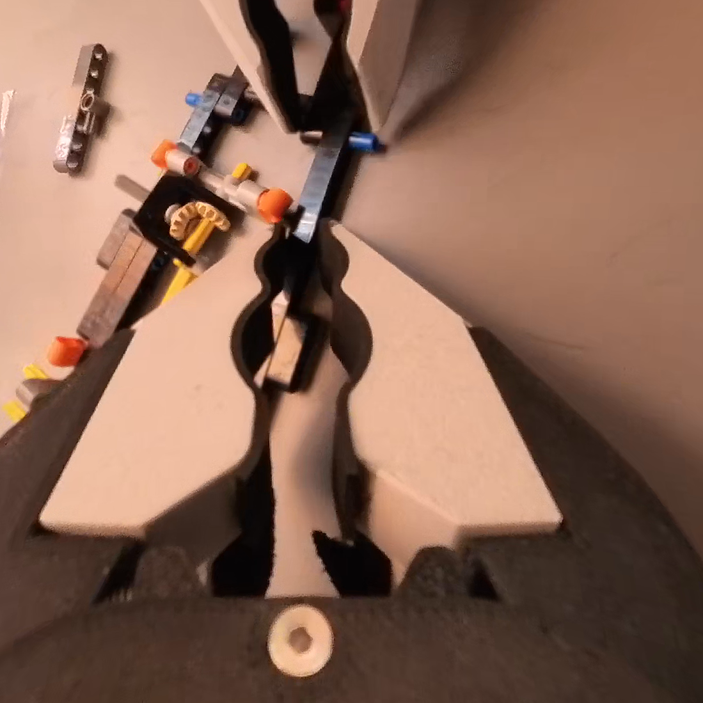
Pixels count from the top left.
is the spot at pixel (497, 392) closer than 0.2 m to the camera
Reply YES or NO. YES
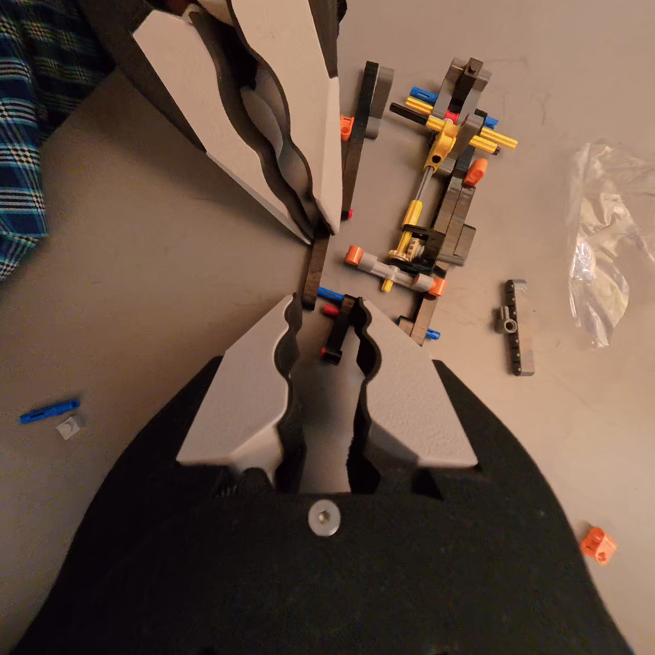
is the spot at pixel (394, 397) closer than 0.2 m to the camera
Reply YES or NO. YES
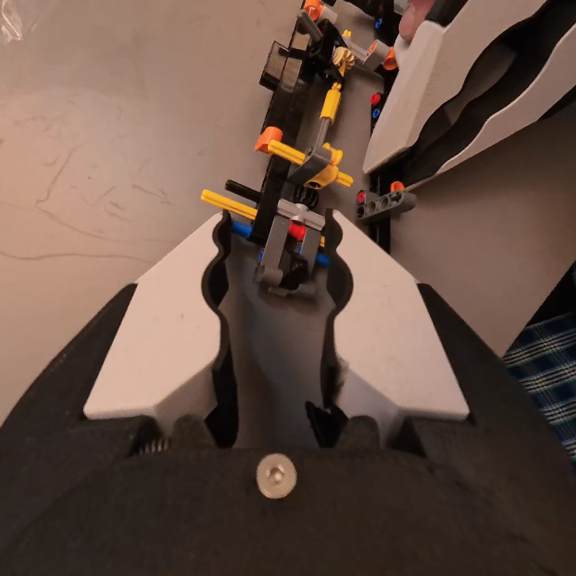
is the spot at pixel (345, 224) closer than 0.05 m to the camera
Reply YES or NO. NO
